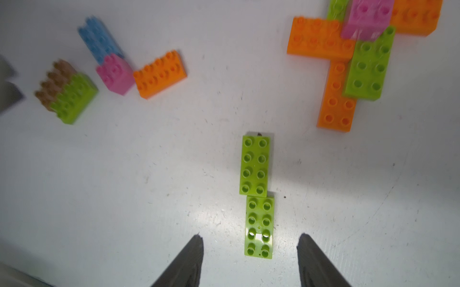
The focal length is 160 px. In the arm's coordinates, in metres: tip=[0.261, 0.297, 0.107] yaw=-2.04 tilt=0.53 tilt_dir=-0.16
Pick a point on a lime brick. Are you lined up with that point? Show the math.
Lime brick: pixel (259, 205)
Spot straight below the gripper: (252, 199)
Offset right in the picture ~ 0.008 m
Offset up in the picture ~ -0.006 m
Picture right, in the arm's axes = (cos(yaw), sin(yaw)) = (cos(-2.04), sin(-2.04)) = (-0.452, -0.892)
Picture up, in the arm's axes = (-sin(yaw), cos(yaw)) = (0.892, -0.452)
Move = offset right * picture right + offset up * picture up = 0.008 * (-0.452, -0.892) + (-0.006) * (0.892, -0.452) = (-0.009, -0.004) m
Target = tip + move = (0.261, 0.297) + (-0.009, -0.004) = (0.252, 0.293) m
Distance to move = sqrt((-0.009)**2 + (-0.004)**2) = 0.010 m
Lined up (within 0.02 m)? 0.010 < 0.02, so yes
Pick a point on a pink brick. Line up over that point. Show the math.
Pink brick: pixel (114, 71)
Spot straight below the gripper: (252, 199)
Offset right in the picture ~ -0.170 m
Offset up in the picture ~ 0.140 m
Picture right, in the arm's axes = (cos(yaw), sin(yaw)) = (cos(-2.04), sin(-2.04)) = (-0.452, -0.892)
Picture up, in the arm's axes = (-sin(yaw), cos(yaw)) = (0.892, -0.452)
Move = offset right * picture right + offset up * picture up = -0.170 * (-0.452, -0.892) + 0.140 * (0.892, -0.452) = (0.202, 0.088) m
Target = tip + move = (0.261, 0.297) + (0.202, 0.088) = (0.463, 0.385) m
Distance to move = sqrt(0.202**2 + 0.088**2) = 0.220 m
Already lined up (within 0.02 m)? 0.220 >= 0.02, so no
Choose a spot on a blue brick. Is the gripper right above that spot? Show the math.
Blue brick: pixel (94, 35)
Spot straight below the gripper: (252, 199)
Offset right in the picture ~ -0.209 m
Offset up in the picture ~ 0.192 m
Picture right, in the arm's axes = (cos(yaw), sin(yaw)) = (cos(-2.04), sin(-2.04)) = (-0.452, -0.892)
Picture up, in the arm's axes = (-sin(yaw), cos(yaw)) = (0.892, -0.452)
Move = offset right * picture right + offset up * picture up = -0.209 * (-0.452, -0.892) + 0.192 * (0.892, -0.452) = (0.266, 0.100) m
Target = tip + move = (0.261, 0.297) + (0.266, 0.100) = (0.527, 0.397) m
Distance to move = sqrt(0.266**2 + 0.100**2) = 0.284 m
Lined up (within 0.02 m)? 0.284 >= 0.02, so no
